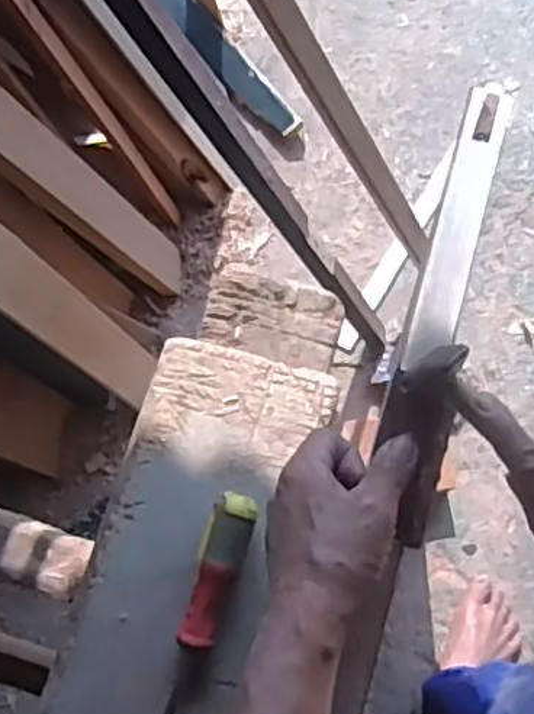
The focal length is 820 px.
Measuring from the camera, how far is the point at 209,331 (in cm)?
68.1

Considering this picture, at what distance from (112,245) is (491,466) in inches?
26.66

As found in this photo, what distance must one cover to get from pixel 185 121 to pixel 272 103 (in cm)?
24.9

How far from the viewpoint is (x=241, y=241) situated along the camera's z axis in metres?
1.403

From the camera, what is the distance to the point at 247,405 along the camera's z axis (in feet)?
2.001

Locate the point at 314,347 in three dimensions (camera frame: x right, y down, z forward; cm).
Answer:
(3.9, -0.8, 67.3)

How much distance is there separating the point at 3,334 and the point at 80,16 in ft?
1.372

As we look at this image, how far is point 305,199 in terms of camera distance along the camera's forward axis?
1.440 meters

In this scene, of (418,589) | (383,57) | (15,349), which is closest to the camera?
(15,349)

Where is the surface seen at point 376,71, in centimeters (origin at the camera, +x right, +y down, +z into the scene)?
(20.3, -52.7, 148.8)

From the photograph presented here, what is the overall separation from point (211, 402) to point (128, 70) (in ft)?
2.219

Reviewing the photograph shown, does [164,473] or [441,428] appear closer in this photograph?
[441,428]

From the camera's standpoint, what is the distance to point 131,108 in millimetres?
1154

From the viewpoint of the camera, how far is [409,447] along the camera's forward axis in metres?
0.501

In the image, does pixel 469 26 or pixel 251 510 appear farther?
pixel 469 26

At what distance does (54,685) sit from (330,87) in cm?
74.2

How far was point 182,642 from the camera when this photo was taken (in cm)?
55.1

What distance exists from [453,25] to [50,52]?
33.73 inches

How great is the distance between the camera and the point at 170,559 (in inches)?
22.54

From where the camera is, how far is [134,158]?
1.220 metres

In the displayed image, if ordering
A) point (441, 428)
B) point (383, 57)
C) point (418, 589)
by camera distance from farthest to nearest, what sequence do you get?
1. point (383, 57)
2. point (418, 589)
3. point (441, 428)

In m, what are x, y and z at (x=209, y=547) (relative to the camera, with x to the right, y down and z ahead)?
(-0.038, 0.128, 0.555)

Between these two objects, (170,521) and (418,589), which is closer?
(170,521)
